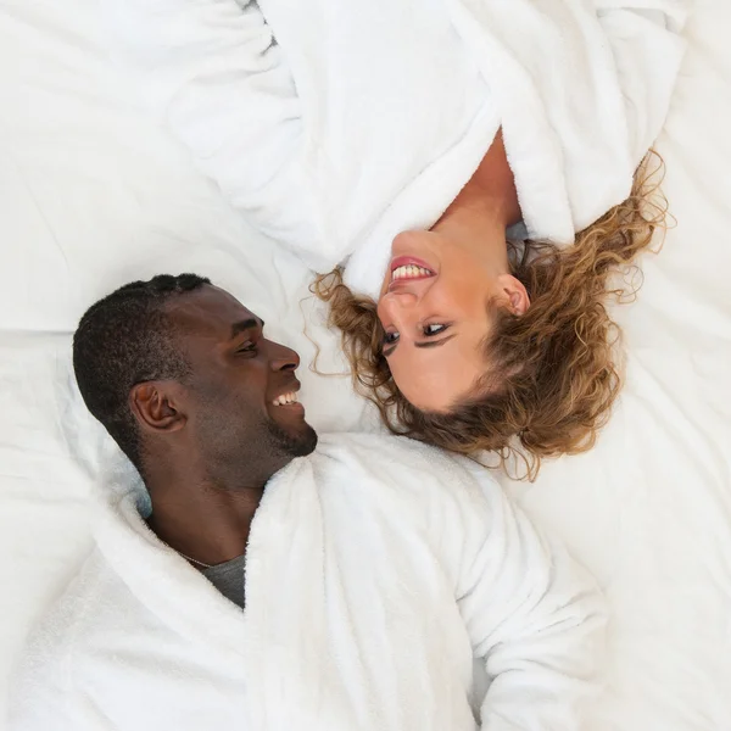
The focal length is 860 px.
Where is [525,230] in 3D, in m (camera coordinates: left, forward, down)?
(-0.31, 1.66, -0.26)

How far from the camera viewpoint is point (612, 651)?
156 cm

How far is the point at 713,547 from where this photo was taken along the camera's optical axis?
1.58 m

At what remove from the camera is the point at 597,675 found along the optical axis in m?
1.49

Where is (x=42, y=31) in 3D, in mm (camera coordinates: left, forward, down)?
(592, 1573, -612)

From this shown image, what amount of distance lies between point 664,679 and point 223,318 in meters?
1.01

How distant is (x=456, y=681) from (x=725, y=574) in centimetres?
54

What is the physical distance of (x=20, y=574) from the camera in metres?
1.51

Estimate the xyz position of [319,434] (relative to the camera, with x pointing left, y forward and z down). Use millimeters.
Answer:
(87, 1645, 132)

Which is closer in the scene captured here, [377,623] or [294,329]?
[377,623]

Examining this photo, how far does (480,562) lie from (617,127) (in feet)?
2.66

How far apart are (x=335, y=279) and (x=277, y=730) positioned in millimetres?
830

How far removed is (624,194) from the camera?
1576mm

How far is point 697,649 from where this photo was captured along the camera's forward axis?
1.55 metres

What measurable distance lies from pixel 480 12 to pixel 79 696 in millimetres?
1295

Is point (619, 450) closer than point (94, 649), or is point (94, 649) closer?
point (94, 649)

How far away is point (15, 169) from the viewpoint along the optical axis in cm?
158

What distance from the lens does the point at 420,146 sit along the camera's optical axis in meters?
1.49

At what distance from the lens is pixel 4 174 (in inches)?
62.2

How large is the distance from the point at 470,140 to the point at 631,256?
1.32 feet
